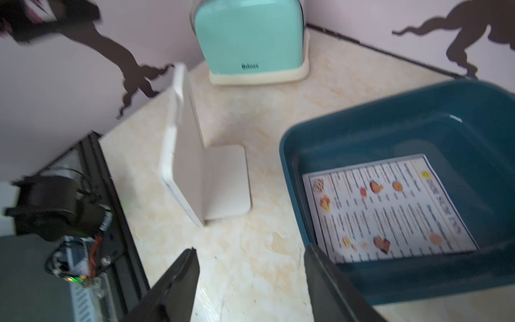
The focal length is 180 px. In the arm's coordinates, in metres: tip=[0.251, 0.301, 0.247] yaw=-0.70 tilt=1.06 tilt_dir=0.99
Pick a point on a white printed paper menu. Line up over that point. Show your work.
White printed paper menu: pixel (383, 210)
Going straight down, the gripper lands at: (282, 274)
Offset right in the picture ≈ 0.172 m
Offset up in the picture ≈ 0.083 m
Picture right, in the arm's axes = (cos(yaw), sin(yaw)) = (cos(-0.70), sin(-0.70)) = (0.765, -0.644)
Picture up, in the arm's axes = (-sin(yaw), cos(yaw)) = (0.644, 0.765)
Move = offset right × picture right + offset up × picture up = 0.172 × (0.765, -0.644) + 0.083 × (0.644, 0.765) = (0.185, -0.047) m
New position = tip + move = (0.251, 0.301) + (0.185, -0.047) = (0.436, 0.254) m
Length of the move = √(0.185² + (-0.047)²) = 0.191 m
Lined up before the move (within 0.02 m)? 0.191 ≥ 0.02, so no
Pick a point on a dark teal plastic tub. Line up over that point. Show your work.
Dark teal plastic tub: pixel (451, 121)
Going straight down, the gripper lands at: (282, 274)
Offset right in the picture ≈ 0.327 m
Offset up in the picture ≈ 0.222 m
Picture right, in the arm's axes = (cos(yaw), sin(yaw)) = (cos(-0.70), sin(-0.70)) = (0.765, -0.644)
Picture up, in the arm's axes = (-sin(yaw), cos(yaw)) = (0.644, 0.765)
Move = offset right × picture right + offset up × picture up = 0.327 × (0.765, -0.644) + 0.222 × (0.644, 0.765) = (0.393, -0.041) m
New position = tip + move = (0.251, 0.301) + (0.393, -0.041) = (0.644, 0.260) m
Length of the move = √(0.393² + (-0.041)²) = 0.395 m
Lined up before the move (within 0.02 m)? 0.395 ≥ 0.02, so no
